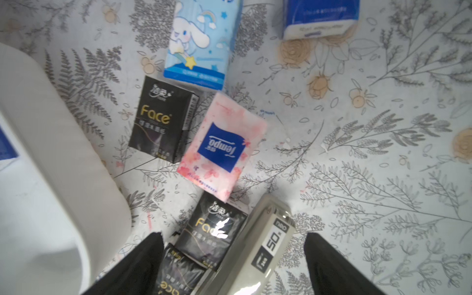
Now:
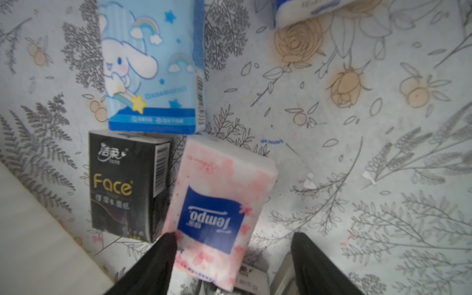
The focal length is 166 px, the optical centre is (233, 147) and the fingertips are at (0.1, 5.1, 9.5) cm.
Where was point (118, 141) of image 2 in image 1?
[167, 85]
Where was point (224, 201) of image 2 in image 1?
[234, 135]
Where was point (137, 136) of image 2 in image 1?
[180, 85]
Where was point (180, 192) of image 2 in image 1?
[206, 126]
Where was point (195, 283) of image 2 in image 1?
[192, 210]
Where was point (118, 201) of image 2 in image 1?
[157, 127]
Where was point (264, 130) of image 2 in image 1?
[263, 104]
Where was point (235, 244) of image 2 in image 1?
[235, 166]
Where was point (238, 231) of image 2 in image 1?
[239, 157]
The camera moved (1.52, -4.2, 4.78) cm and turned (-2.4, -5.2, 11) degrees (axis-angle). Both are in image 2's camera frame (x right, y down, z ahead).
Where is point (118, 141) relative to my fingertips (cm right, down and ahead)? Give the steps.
Match in image 1: (167, 85)
Lens distortion: small
With the camera's turn undone = (167, 85) rotated by (2.4, 5.2, -11) degrees = (172, 91)
Disparity in x = 172 - 118 = 54 px
Pixels from centre = 172 - 233 = -61 px
Depth = (focal length · move right - pixels from centre · move ahead) / disparity = (166 · 1.52 - (-61) · 4.78) / 54 = (252.32 - (-291.58)) / 54 = 543.9 / 54 = 10.1 cm
Right of the camera = (x - centre x) · depth / focal length = (118 - 233) · 10.1 / 166 = -7.0 cm
Down from the camera = (y - centre y) · depth / focal length = (141 - 147) · 10.1 / 166 = -0.4 cm
From the fingertips = (right, down, depth) - fingertips = (-7.0, -0.4, 10.1) - (0.1, 5.1, 9.5) = (-7.1, -5.5, 0.6) cm
Between the fingers? no
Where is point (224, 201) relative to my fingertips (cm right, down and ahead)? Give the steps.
Match in image 1: (234, 135)
Lens distortion: small
With the camera's turn undone = (234, 135) rotated by (2.4, 5.2, -11) degrees = (246, 127)
Disparity in y = 127 - 201 = -74 px
Pixels from centre = 127 - 147 = -20 px
Depth = (focal length · move down - pixels from centre · move ahead) / disparity = (166 · (-4.2) - (-20) · 4.78) / (-74) = (-697.2 - (-95.6)) / (-74) = -601.6 / (-74) = 8.1 cm
Right of the camera ≈ -0.5 cm
Down from the camera ≈ 2.5 cm
From the fingertips = (right, down, depth) - fingertips = (-0.5, 2.5, 8.1) - (0.1, 5.1, 9.5) = (-0.6, -2.6, -1.4) cm
Between the fingers? no
